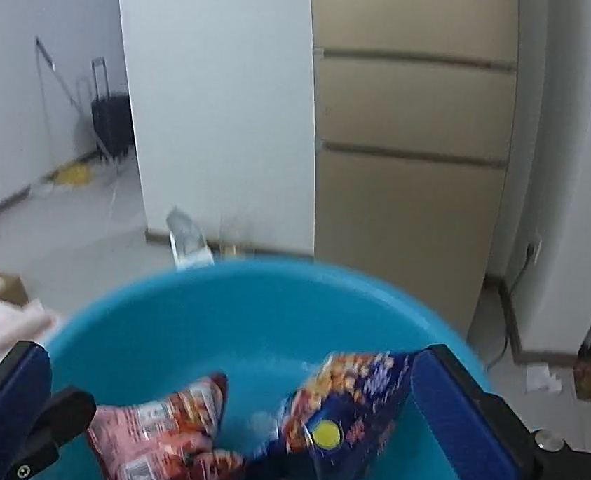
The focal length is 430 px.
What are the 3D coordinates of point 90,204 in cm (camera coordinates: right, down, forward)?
(-128.9, -22.2, 250.3)

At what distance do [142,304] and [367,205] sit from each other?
0.875 metres

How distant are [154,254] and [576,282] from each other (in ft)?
5.913

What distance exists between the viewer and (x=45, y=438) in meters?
0.109

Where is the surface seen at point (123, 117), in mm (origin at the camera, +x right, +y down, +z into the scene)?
(-1335, -969, 3100)

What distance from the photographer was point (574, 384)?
124.4 cm

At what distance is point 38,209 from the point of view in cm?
241.9

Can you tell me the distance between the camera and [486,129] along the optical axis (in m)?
0.985

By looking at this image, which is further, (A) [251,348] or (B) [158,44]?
(B) [158,44]

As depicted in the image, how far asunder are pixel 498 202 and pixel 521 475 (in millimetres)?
1118

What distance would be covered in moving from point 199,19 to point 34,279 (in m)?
1.410

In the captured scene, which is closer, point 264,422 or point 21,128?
point 264,422

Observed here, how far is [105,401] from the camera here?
1.069 ft

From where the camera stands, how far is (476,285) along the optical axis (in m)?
1.196

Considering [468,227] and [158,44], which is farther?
[158,44]

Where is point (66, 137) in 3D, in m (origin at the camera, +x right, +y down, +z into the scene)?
(-1.731, -0.781, 2.885)

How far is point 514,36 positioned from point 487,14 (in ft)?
0.278

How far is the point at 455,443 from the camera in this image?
95mm

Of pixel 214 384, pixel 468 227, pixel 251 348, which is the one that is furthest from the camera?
pixel 468 227

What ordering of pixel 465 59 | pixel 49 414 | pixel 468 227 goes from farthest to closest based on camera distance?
1. pixel 468 227
2. pixel 465 59
3. pixel 49 414

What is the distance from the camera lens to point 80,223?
2.276 meters

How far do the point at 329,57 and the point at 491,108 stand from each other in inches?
16.80

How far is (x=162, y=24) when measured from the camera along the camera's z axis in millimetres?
1548
